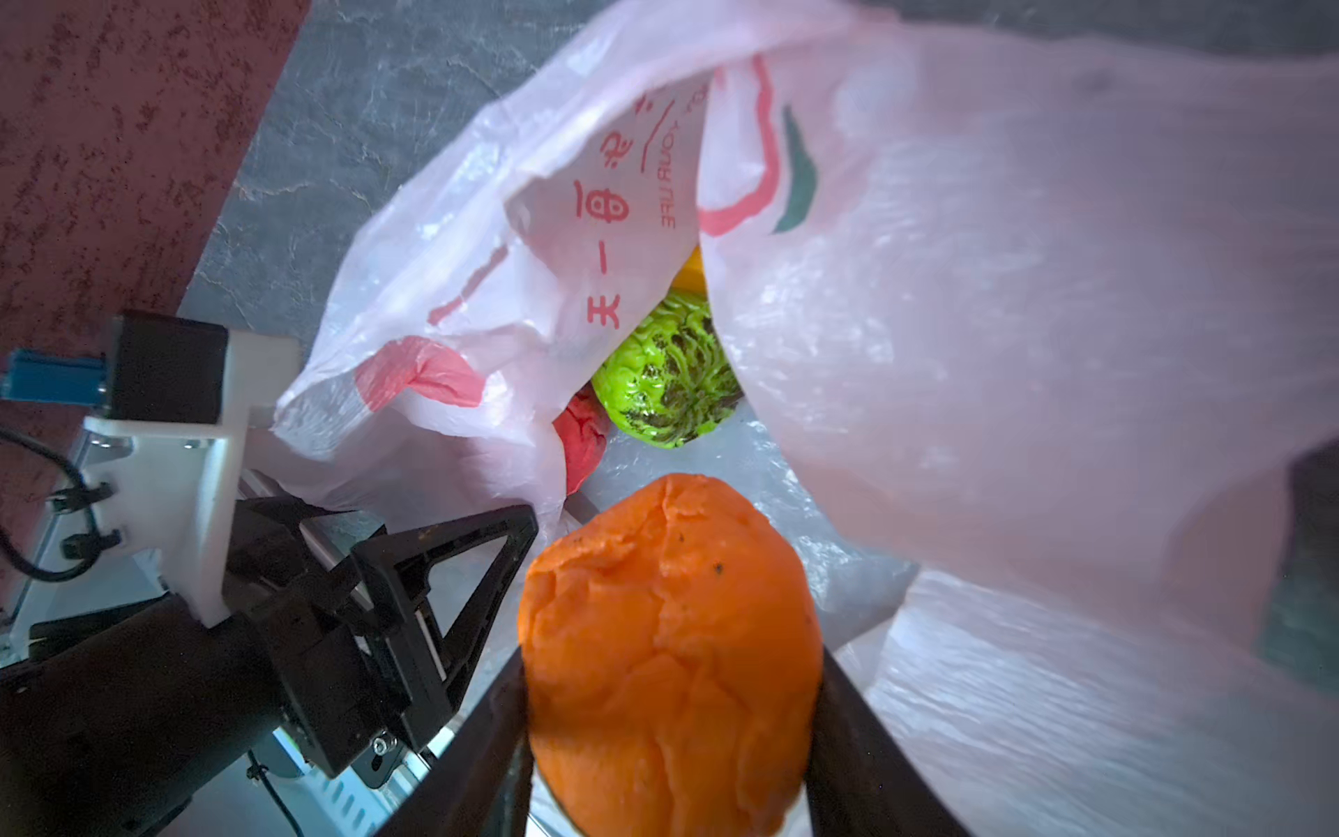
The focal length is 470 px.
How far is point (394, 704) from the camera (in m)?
0.16
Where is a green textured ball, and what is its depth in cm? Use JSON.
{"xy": [667, 377], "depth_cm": 19.2}
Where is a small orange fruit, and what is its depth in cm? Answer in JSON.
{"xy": [667, 579], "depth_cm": 8.5}
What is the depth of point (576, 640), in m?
0.08
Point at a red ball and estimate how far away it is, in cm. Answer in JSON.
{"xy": [583, 441], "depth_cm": 21.9}
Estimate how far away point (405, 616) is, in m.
0.15
